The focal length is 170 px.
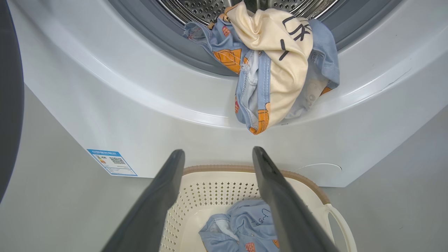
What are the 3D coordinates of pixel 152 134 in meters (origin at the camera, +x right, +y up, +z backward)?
(-0.114, -0.020, -0.280)

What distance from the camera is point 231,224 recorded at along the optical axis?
0.33m

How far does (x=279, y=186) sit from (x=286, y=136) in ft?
0.70

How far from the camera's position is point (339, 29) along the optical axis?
0.18 metres

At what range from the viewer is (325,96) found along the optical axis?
235 mm

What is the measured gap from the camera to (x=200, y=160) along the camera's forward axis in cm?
33.6

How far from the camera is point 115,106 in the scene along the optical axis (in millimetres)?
236

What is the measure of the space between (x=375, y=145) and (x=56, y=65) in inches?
18.54

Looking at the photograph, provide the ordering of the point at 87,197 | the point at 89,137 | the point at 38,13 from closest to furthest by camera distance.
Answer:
the point at 38,13
the point at 89,137
the point at 87,197

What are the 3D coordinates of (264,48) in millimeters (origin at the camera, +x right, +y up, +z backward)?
(41, 74, -172)

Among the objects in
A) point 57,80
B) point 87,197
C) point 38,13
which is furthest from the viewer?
point 87,197

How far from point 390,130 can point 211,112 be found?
277 millimetres

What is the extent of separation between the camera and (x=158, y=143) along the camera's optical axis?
0.973 feet

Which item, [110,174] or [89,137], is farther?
[110,174]

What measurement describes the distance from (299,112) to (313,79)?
5.1cm

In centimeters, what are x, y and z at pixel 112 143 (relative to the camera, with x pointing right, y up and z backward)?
(-19.6, -3.7, -30.3)

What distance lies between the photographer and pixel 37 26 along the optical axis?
163mm

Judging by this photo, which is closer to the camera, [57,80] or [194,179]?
[57,80]

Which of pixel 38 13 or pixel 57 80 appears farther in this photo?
pixel 57 80

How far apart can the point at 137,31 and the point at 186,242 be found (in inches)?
14.65

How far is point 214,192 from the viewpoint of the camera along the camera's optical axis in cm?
36.1

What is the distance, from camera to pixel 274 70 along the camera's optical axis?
0.17 meters

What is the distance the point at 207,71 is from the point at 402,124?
0.968 feet
